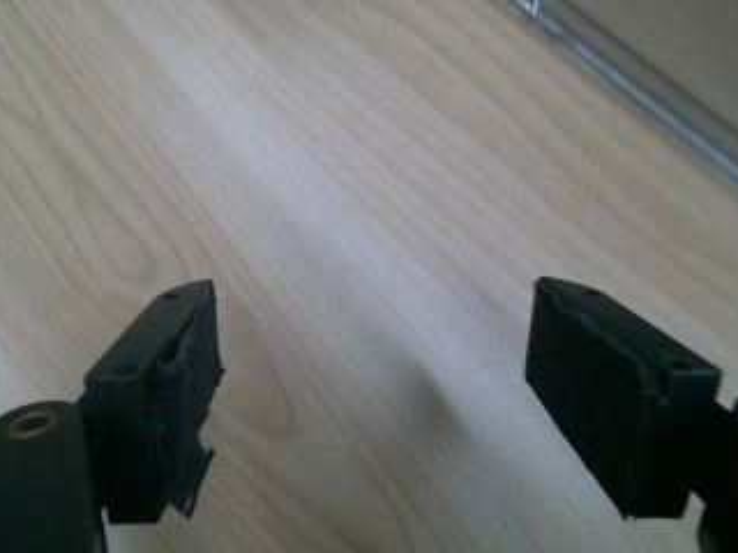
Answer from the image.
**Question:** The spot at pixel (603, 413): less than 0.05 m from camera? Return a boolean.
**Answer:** false

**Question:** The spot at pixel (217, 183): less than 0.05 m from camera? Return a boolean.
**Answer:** false

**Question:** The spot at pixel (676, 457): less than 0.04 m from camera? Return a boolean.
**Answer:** false

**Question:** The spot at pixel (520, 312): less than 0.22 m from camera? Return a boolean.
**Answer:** true

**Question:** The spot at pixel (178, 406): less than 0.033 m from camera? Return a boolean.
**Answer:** false

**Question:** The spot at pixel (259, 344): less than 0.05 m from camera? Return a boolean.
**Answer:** false

